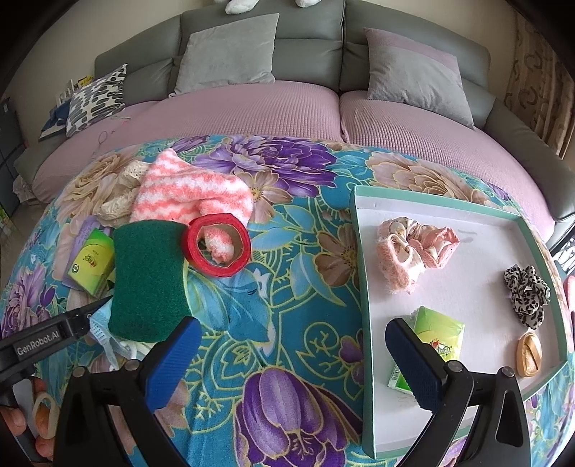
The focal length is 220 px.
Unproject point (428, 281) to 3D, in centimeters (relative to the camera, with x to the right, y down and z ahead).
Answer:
(12.6, 2.6, 17.6)

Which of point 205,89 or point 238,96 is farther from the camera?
point 205,89

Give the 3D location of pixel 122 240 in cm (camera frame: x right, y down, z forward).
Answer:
(-13.4, -1.0, 13.8)

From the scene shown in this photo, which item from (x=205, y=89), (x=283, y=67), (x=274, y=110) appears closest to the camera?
(x=274, y=110)

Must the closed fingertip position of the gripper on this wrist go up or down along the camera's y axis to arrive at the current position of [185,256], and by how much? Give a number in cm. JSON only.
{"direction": "up", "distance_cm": 3.5}

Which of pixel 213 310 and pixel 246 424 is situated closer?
pixel 246 424

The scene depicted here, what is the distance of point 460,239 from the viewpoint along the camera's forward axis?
0.202 meters

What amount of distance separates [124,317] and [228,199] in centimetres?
13.9

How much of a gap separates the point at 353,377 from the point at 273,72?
3.014ft

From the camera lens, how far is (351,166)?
0.906ft

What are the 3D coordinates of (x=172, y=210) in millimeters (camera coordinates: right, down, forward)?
(-118, -43, 195)

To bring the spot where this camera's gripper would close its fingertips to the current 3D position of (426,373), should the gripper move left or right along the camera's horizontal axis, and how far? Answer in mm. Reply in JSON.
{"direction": "right", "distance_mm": 51}

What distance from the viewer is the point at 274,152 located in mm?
294

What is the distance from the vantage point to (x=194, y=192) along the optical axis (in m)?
0.184

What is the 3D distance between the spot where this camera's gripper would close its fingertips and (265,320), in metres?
0.042

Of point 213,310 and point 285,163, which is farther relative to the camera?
point 285,163

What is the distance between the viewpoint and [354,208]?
0.196 metres

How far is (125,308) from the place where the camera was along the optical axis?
122 mm

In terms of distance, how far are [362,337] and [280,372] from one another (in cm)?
6.7

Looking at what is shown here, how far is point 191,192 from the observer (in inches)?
7.20

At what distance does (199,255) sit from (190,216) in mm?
64

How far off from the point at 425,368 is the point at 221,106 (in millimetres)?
590

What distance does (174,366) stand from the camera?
7.5 cm

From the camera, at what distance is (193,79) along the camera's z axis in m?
0.550

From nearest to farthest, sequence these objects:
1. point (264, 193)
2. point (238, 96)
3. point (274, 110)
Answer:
point (264, 193) → point (274, 110) → point (238, 96)

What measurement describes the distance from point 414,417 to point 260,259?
18.7 centimetres

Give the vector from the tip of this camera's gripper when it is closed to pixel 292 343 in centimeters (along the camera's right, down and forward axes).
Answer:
(0.0, 2.9, 2.4)
